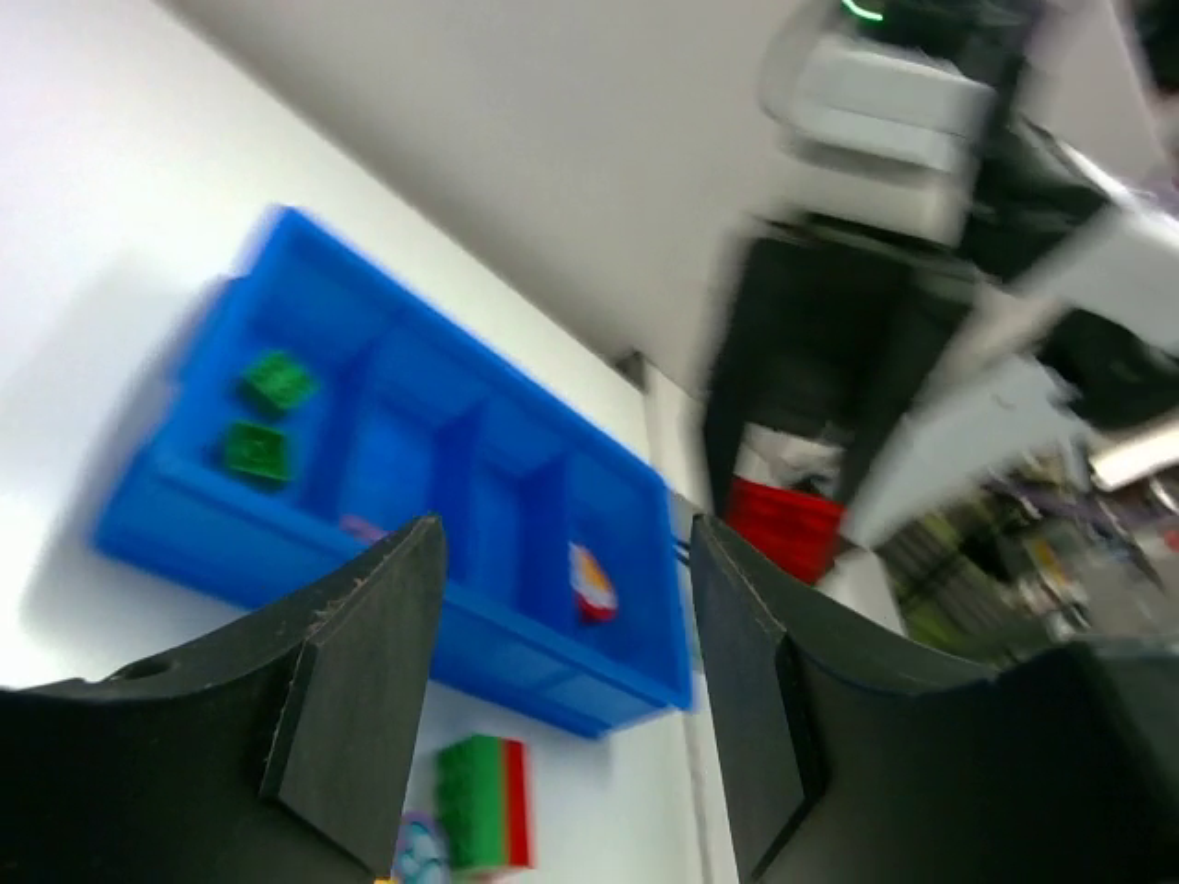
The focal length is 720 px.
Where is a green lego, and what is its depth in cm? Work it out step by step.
Location: (277, 385)
Endpoints: (254, 362), (297, 405)
Size in pixels = √((297 - 254)² + (405 - 362)²) = 61 px
Actual size ≈ 3.3 cm
Depth = focal length · actual size / size in pixels = 720 · 3.3 / 61 = 39.0 cm
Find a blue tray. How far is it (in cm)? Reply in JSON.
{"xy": [419, 422], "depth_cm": 51.2}
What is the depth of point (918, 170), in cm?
20.8
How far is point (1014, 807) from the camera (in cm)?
4.2
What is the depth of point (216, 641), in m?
0.08
